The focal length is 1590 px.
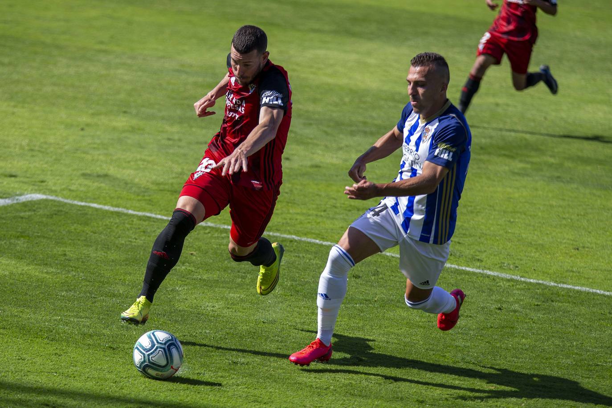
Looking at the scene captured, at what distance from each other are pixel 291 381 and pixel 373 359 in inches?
44.8

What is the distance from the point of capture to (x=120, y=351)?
33.6ft

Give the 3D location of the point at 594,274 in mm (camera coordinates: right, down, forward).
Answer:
(2770, 673, 15273)

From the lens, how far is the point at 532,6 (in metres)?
25.9

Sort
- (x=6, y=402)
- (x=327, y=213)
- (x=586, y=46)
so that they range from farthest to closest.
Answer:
(x=586, y=46) > (x=327, y=213) > (x=6, y=402)

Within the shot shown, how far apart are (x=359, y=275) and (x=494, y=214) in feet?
15.7

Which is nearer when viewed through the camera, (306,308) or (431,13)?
(306,308)

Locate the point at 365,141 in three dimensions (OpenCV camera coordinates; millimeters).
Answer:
(907, -955, 24484)

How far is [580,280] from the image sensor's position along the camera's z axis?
14875 mm

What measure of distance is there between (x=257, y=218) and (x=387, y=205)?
1275 millimetres

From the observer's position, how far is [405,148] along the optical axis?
10742 millimetres

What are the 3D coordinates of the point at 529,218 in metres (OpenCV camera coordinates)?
(2.62, 0.17, 18.62)

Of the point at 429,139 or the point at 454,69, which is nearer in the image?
the point at 429,139

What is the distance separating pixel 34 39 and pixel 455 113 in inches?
980

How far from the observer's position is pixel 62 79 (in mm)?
28750

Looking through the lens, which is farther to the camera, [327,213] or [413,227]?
[327,213]

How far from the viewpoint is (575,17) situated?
166ft

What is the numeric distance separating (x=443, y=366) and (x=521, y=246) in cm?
606

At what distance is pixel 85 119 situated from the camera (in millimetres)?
24375

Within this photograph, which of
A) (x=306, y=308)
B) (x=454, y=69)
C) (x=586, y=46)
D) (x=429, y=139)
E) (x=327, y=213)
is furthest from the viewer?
(x=586, y=46)

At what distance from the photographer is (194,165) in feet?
68.8

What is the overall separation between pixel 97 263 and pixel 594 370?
4.77 m

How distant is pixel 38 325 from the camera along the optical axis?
35.3 ft
